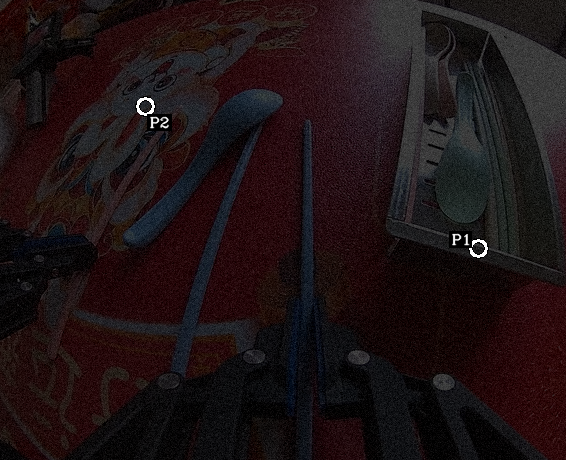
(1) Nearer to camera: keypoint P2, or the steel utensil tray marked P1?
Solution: The steel utensil tray marked P1.
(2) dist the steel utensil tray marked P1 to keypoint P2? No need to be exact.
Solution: 29 centimeters.
